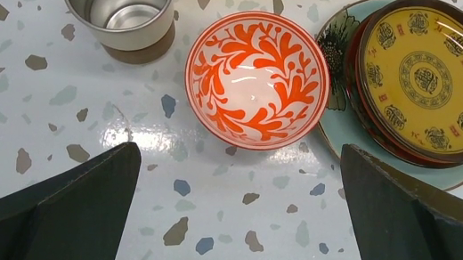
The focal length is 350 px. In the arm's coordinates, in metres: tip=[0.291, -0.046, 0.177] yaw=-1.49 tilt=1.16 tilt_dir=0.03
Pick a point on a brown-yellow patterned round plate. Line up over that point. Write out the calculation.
Brown-yellow patterned round plate: at (435, 82)
Spot straight below the gripper: (223, 180)
Offset right in the picture ~ 0.187 m
Offset up in the picture ~ 0.084 m
Picture right, in the arm's axes = (cos(yaw), sin(yaw)) = (cos(-1.49), sin(-1.49)) = (0.081, -0.997)
Picture up, in the arm's axes = (-sin(yaw), cos(yaw)) = (0.997, 0.081)
Move = offset right * picture right + offset up * picture up = 0.187 * (0.081, -0.997) + 0.084 * (0.997, 0.081) = (0.099, -0.180) m
Target = tip + move = (0.291, -0.046) + (0.099, -0.180) = (0.390, -0.226) m
Length of the move = sqrt(0.099**2 + (-0.180)**2) = 0.205 m
Already lined up (within 0.02 m)? 0.205 >= 0.02, so no
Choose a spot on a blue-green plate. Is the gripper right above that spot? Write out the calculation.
Blue-green plate: at (340, 126)
Spot straight below the gripper: (223, 180)
Offset right in the picture ~ 0.105 m
Offset up in the picture ~ 0.048 m
Picture right, in the arm's axes = (cos(yaw), sin(yaw)) = (cos(-1.49), sin(-1.49)) = (0.081, -0.997)
Picture up, in the arm's axes = (-sin(yaw), cos(yaw)) = (0.997, 0.081)
Move = offset right * picture right + offset up * picture up = 0.105 * (0.081, -0.997) + 0.048 * (0.997, 0.081) = (0.056, -0.101) m
Target = tip + move = (0.291, -0.046) + (0.056, -0.101) = (0.347, -0.147) m
Length of the move = sqrt(0.056**2 + (-0.101)**2) = 0.115 m
Lined up (within 0.02 m)? 0.115 >= 0.02, so no
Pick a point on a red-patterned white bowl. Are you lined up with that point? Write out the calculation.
Red-patterned white bowl: at (257, 78)
Spot straight below the gripper: (223, 180)
Offset right in the picture ~ 0.028 m
Offset up in the picture ~ 0.089 m
Picture right, in the arm's axes = (cos(yaw), sin(yaw)) = (cos(-1.49), sin(-1.49)) = (0.081, -0.997)
Picture up, in the arm's axes = (-sin(yaw), cos(yaw)) = (0.997, 0.081)
Move = offset right * picture right + offset up * picture up = 0.028 * (0.081, -0.997) + 0.089 * (0.997, 0.081) = (0.091, -0.021) m
Target = tip + move = (0.291, -0.046) + (0.091, -0.021) = (0.382, -0.067) m
Length of the move = sqrt(0.091**2 + (-0.021)**2) = 0.093 m
Lined up (within 0.02 m)? 0.093 >= 0.02, so no
